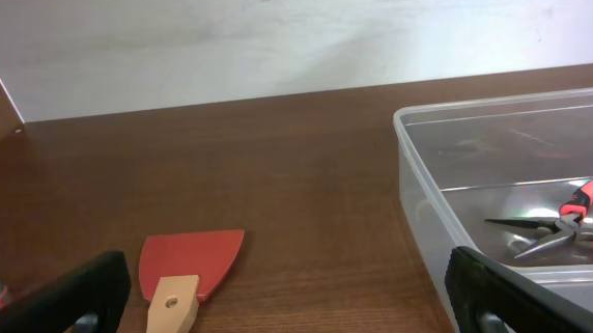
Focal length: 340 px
Query: The pliers at column 564, row 227 are to the right of the end effector, true?
Result: yep
Query: What forward distance along the gripper's pointing direction separates the fingertips from the pliers at column 564, row 227? Use a full sentence.
Result: The approach-axis offset between the TCP and the pliers at column 564, row 227 is 15.2 centimetres.
